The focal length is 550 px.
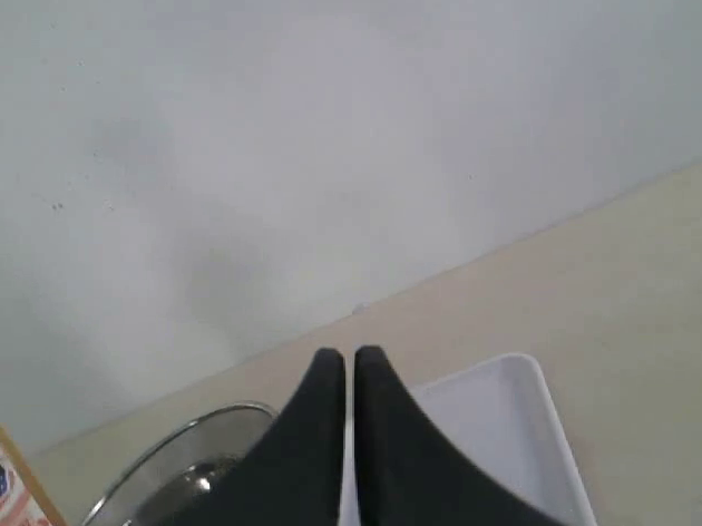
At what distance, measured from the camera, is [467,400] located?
494 millimetres

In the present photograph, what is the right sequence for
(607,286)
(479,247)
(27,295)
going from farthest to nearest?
(27,295), (479,247), (607,286)

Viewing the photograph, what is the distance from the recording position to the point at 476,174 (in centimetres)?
64.8

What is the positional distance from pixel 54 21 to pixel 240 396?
1.617 ft

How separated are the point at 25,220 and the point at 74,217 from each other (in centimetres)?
7.1

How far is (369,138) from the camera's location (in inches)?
25.14

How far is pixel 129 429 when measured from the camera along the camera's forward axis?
0.81 m

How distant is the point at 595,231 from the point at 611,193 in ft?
0.18

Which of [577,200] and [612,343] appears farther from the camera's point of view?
[577,200]

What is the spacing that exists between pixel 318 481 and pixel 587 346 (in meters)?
0.46

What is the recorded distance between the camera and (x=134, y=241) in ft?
2.42

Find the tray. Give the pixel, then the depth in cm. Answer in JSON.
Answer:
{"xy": [497, 429], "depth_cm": 44.6}

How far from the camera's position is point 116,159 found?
0.68 m

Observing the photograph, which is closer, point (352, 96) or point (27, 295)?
point (352, 96)

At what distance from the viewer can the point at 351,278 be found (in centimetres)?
73.1

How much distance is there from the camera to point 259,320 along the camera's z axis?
0.78m

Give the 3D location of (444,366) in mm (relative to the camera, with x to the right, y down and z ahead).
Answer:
(93, 103, 557)

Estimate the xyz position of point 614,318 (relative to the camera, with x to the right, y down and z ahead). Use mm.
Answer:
(231, 48, 488)
